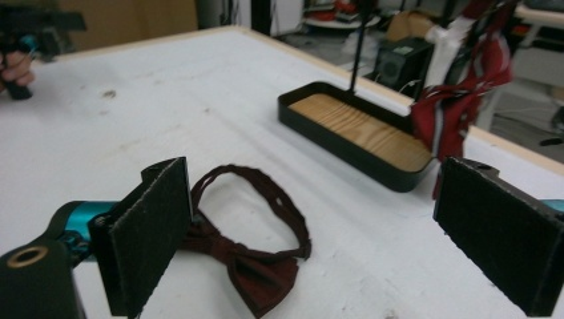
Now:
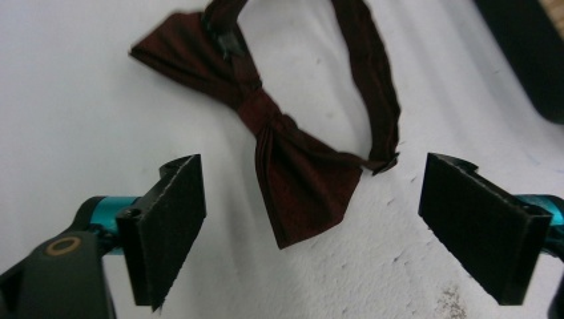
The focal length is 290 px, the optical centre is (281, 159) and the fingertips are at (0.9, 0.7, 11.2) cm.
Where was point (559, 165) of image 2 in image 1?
[420, 213]
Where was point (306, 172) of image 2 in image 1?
[260, 269]
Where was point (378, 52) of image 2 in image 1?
[281, 194]
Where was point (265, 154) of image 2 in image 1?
[232, 268]
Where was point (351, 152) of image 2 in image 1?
[286, 249]
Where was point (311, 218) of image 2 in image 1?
[270, 292]
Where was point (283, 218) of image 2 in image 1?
[252, 296]
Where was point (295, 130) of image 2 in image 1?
[247, 249]
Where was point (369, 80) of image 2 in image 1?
[282, 210]
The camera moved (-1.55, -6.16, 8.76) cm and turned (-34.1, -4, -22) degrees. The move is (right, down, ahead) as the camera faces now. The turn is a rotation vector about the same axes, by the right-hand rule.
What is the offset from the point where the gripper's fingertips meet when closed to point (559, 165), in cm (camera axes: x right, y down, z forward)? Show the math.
In image 1: (420, 213)
Lens distortion: small
Without the rotation = (420, 213) rotated by (34.1, 4, 22) degrees = (450, 94)
Shift in x = 450 - 559 = -109 px
Pixels from centre = 450 - 281 = 169 px
Depth = (focal length * move right - pixels from centre * move ahead) / shift = (290 * (-1.55) - 169 * 8.76) / (-109) = (-449.5 - 1480.44) / (-109) = -1929.94 / (-109) = 17.7 cm
Right of the camera = (x - centre x) * depth / focal length = (559 - 281) * 17.7 / 290 = 17.0 cm
Down from the camera = (y - centre y) * depth / focal length = (165 - 159) * 17.7 / 290 = 0.4 cm
From the fingertips = (right, down, depth) - fingertips = (17.0, 0.4, 17.7) - (0.9, 0.7, 11.2) = (16.1, -0.3, 6.5) cm
Between the fingers? no
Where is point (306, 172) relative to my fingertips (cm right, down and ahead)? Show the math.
In image 1: (260, 269)
Lens distortion: small
Without the rotation = (260, 269) rotated by (34.1, 4, 22) degrees = (276, 83)
Shift in y = 83 - 172 = -89 px
Pixels from centre = 83 - 159 = -76 px
Depth = (focal length * move down - pixels from centre * move ahead) / shift = (290 * (-6.16) - (-76) * 8.76) / (-89) = (-1786.4 - (-665.76)) / (-89) = -1120.64 / (-89) = 12.6 cm
Right of the camera = (x - centre x) * depth / focal length = (306 - 281) * 12.6 / 290 = 1.1 cm
Down from the camera = (y - centre y) * depth / focal length = (172 - 159) * 12.6 / 290 = 0.6 cm
From the fingertips = (right, down, depth) - fingertips = (1.1, 0.6, 12.6) - (0.9, 0.7, 11.2) = (0.2, -0.1, 1.4) cm
Between the fingers? maybe
